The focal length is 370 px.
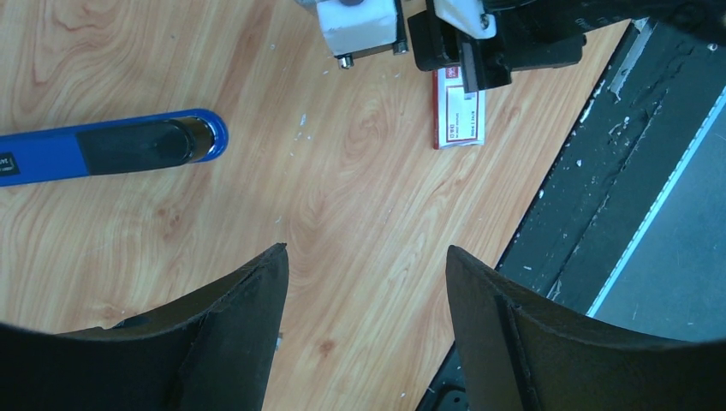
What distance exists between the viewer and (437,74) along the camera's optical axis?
10.85 inches

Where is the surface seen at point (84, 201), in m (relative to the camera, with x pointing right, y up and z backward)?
(-0.203, 0.005, -0.261)

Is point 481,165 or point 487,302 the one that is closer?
point 487,302

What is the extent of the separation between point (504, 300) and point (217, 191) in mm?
241

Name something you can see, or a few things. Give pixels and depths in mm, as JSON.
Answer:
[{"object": "black base rail", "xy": [599, 197], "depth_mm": 342}, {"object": "dark-blue stapler", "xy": [112, 147], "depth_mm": 206}]

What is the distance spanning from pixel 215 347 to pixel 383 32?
0.277 ft

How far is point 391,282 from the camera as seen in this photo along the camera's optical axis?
327mm

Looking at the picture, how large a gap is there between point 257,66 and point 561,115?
25.1 cm

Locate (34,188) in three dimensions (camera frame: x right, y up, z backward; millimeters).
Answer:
(-231, 14, -253)

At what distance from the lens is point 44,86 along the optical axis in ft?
0.781

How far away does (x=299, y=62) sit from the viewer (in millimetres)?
265

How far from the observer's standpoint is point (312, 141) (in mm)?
282

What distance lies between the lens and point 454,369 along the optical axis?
1.200 feet

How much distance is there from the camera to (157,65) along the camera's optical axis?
0.813ft

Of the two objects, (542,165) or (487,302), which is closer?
(487,302)

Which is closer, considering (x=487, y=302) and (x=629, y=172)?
(x=487, y=302)

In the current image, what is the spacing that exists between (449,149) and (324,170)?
105 millimetres

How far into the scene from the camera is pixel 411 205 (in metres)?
0.312
